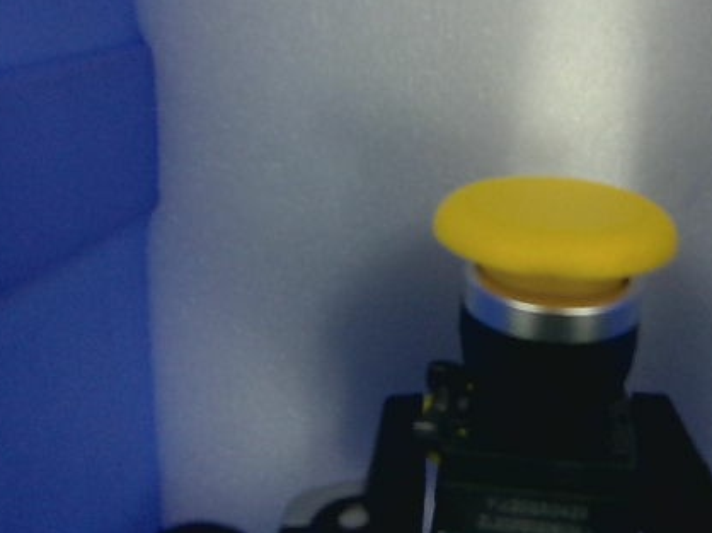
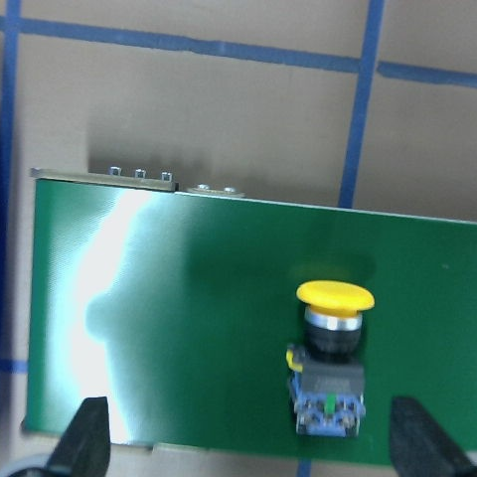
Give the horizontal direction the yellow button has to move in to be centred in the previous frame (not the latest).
Left.

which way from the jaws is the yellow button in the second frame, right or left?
Right.

